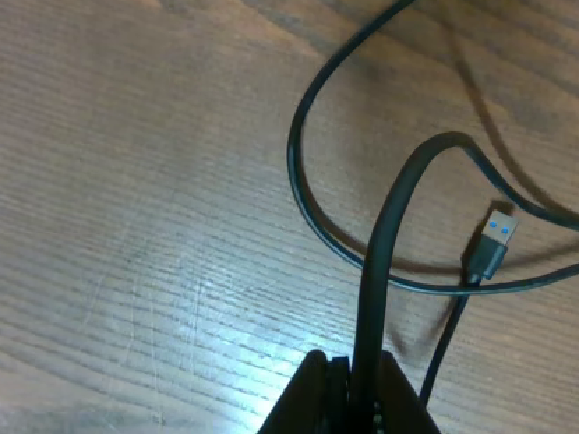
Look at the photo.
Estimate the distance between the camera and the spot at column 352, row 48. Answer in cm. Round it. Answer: 20 cm.
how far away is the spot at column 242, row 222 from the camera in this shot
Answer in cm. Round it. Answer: 21 cm.
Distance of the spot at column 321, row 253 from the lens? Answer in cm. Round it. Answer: 21 cm.
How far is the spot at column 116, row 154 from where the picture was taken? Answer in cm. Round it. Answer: 21 cm.
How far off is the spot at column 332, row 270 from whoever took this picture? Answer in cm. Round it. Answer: 21 cm.
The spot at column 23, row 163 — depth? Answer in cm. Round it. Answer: 22 cm.
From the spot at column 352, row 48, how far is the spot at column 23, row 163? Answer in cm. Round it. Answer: 16 cm.
